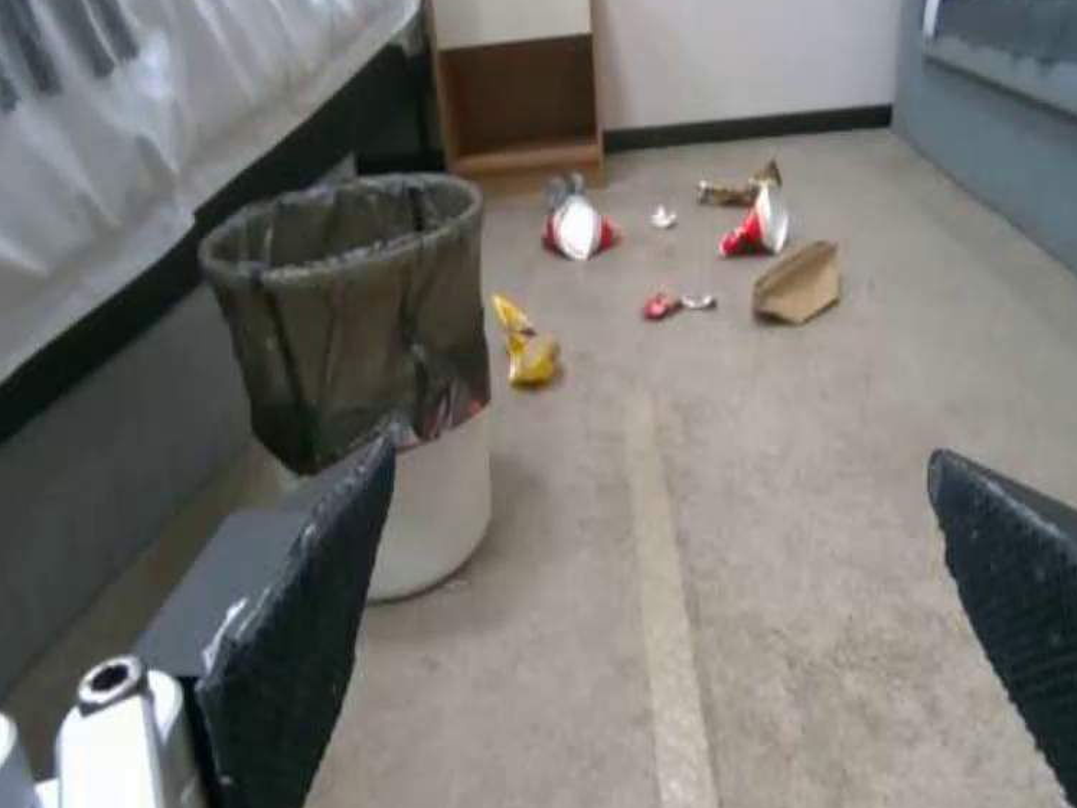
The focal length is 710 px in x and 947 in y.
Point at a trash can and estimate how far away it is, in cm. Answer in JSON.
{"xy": [346, 282], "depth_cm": 53.2}
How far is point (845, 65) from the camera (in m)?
1.86
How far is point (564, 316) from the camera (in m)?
1.15
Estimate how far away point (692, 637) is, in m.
0.59
